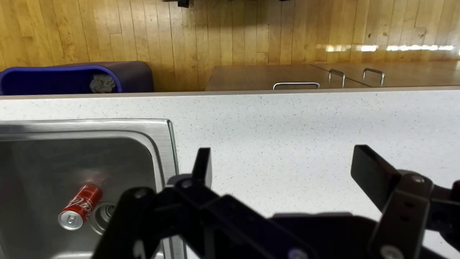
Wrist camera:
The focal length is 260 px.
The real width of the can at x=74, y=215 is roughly 2.2 inches.
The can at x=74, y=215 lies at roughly 24.0 inches from the camera.
